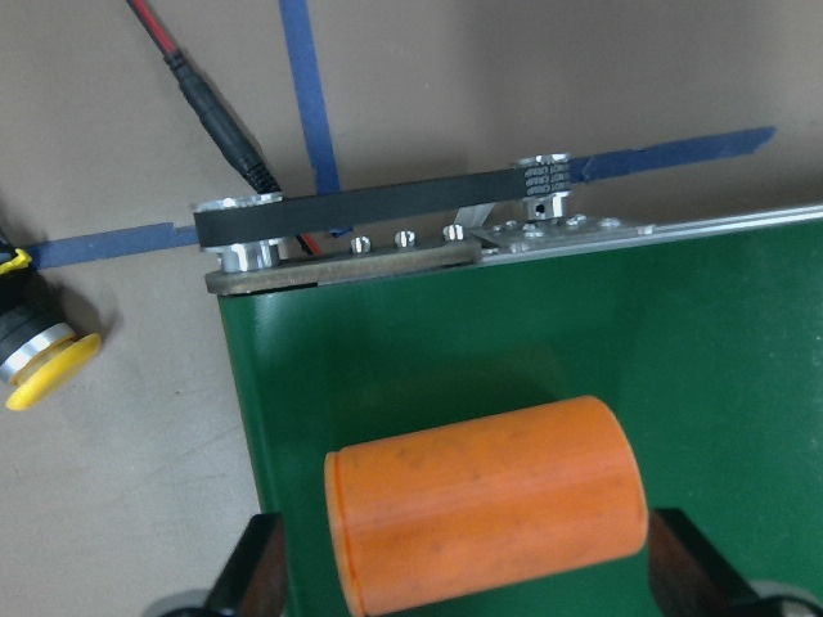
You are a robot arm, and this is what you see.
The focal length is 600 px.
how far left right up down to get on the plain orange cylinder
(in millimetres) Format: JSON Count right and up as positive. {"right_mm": 5, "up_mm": 8}
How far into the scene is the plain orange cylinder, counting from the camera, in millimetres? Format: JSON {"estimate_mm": 153}
